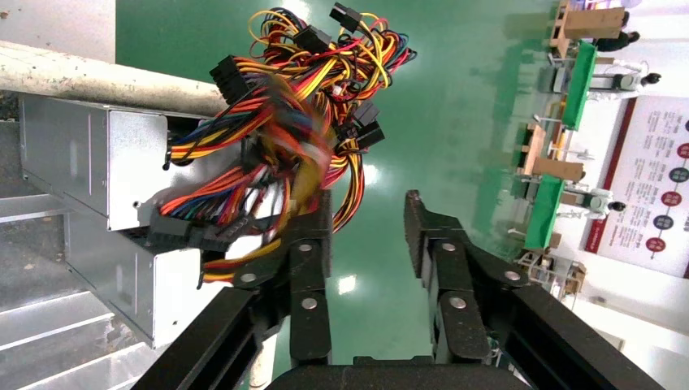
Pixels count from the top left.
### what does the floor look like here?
shiny and green

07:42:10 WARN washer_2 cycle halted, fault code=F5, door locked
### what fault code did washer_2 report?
washer_2 reported fault code F5.

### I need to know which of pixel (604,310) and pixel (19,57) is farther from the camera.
pixel (604,310)

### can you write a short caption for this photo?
a black gripper reaches out near a messy bundle of colourful cables.

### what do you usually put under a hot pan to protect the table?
a trivet

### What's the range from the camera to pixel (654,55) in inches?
162.1

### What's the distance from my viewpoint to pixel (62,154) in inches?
8.0

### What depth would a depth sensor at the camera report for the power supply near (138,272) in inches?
8.0

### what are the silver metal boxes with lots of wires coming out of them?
they look like computer power supplies.

